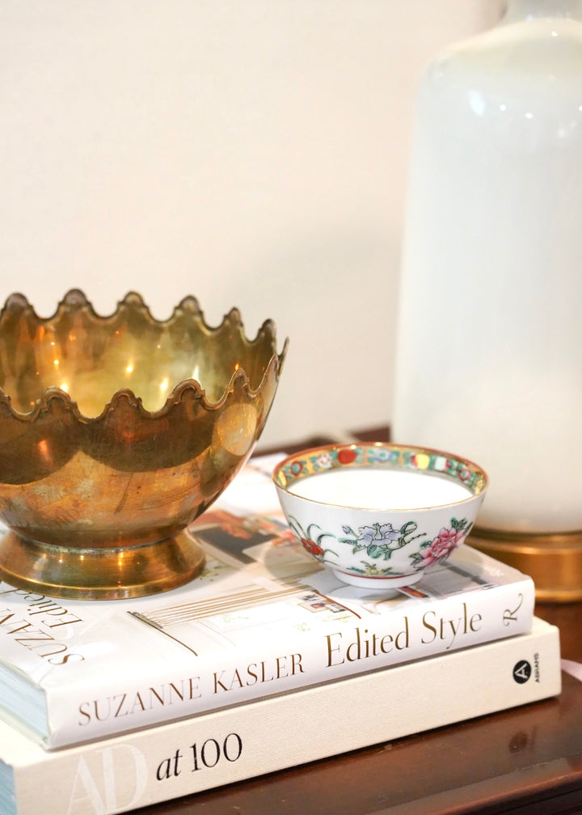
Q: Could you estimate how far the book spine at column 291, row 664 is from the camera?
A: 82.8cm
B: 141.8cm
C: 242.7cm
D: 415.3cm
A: A
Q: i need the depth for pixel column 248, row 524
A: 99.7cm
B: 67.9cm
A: A
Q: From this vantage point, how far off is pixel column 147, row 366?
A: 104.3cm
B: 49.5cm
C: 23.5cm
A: A
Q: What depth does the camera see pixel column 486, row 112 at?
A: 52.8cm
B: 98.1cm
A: B
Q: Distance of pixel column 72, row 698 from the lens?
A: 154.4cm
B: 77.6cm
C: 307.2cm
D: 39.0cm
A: B
